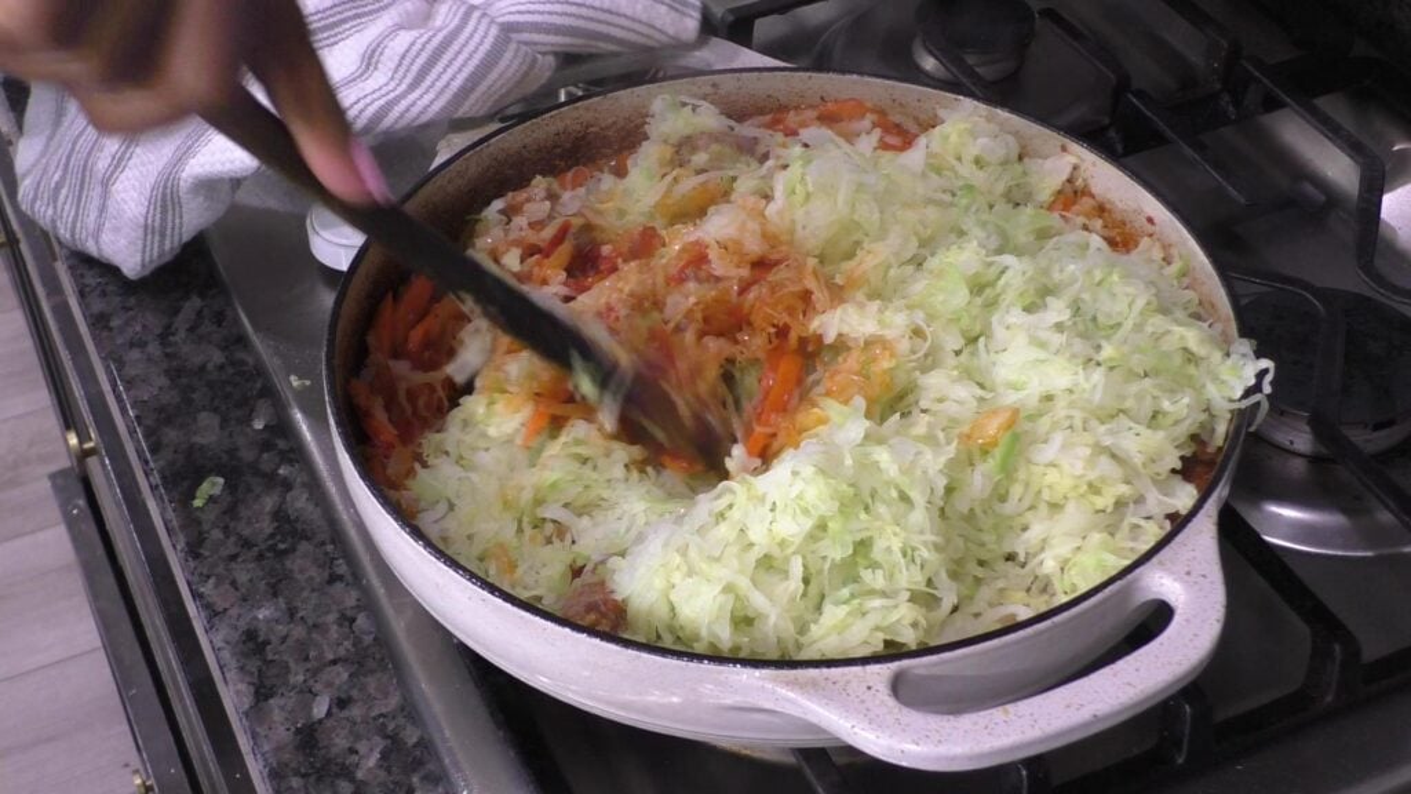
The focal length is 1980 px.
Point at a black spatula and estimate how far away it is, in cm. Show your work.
Location: (503, 302)
Edge pixels: (211, 112), (722, 455)
Size in the image = √((722 − 211)² + (455 − 112)²) = 615 px
Actual size ≈ 19.3 cm
Depth = focal length × actual size ÷ size in the image = 1980 × 19.3 ÷ 615 = 62.1 cm
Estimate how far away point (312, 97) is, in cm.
53.4
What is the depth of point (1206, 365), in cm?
66.9
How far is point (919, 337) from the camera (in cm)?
69.1
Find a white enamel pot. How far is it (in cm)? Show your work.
Location: (855, 691)
Edge pixels: (353, 275), (1158, 698)
Size in the image = √((1158 − 353)² + (698 − 275)²) = 909 px
Actual size ≈ 26.6 cm
Depth = focal length × actual size ÷ size in the image = 1980 × 26.6 ÷ 909 = 57.9 cm
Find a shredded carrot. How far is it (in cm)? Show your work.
Location: (775, 396)
Edge pixels: (753, 456), (791, 348)
Size in the image = √((791 − 753)² + (456 − 348)²) = 114 px
Actual size ≈ 4.0 cm
Depth = focal length × actual size ÷ size in the image = 1980 × 4.0 ÷ 114 = 69.5 cm
